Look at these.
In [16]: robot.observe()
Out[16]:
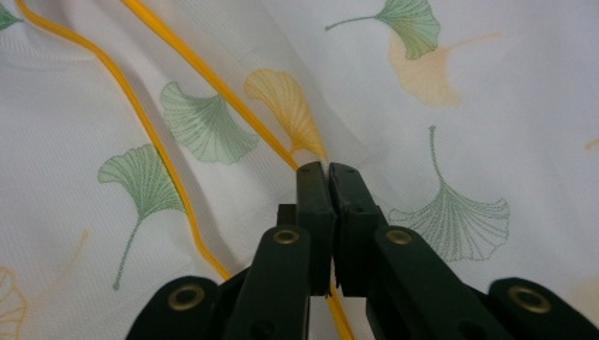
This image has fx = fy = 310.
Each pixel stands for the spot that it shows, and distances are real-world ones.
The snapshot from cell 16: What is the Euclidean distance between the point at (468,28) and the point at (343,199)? 0.158 meters
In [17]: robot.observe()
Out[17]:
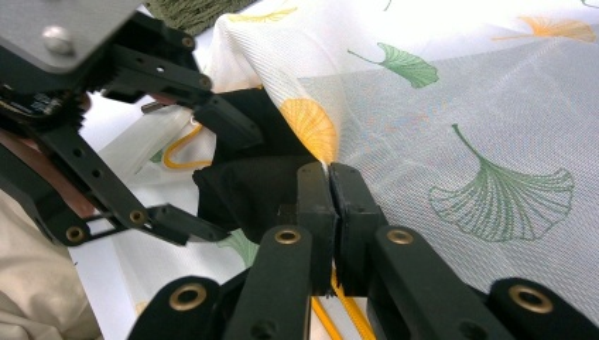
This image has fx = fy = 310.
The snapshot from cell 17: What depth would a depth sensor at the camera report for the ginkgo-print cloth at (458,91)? 0.217 meters
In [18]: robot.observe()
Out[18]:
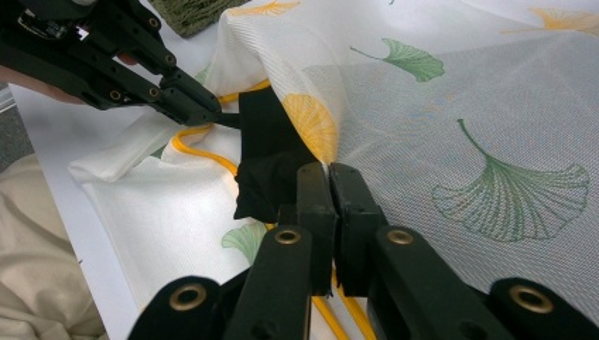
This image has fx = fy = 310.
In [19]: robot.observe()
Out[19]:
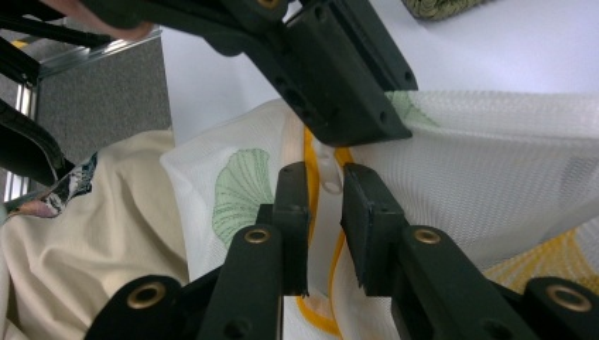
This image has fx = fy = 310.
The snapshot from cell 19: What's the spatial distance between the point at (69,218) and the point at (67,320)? 0.066 meters
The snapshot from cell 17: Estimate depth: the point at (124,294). 0.192 meters
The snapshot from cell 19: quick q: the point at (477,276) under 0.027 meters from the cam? nope
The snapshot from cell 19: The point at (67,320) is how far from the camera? 0.199 meters
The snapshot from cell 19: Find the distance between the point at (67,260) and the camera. 0.201 meters
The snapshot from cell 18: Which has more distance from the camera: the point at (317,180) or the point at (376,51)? the point at (376,51)
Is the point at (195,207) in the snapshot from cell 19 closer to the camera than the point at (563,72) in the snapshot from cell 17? yep
